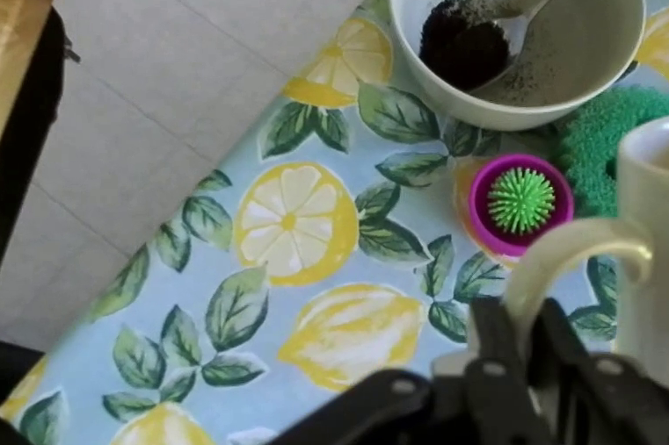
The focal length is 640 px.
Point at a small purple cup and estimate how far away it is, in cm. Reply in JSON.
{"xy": [563, 206], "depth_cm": 36.7}
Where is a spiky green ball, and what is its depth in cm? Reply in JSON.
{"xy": [522, 200], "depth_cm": 36.4}
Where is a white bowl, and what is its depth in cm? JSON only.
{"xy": [504, 113], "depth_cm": 34.7}
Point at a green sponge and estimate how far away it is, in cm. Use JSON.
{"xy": [593, 138], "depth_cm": 37.2}
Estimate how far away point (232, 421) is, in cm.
35.6
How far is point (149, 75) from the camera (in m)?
1.258
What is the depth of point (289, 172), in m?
0.399
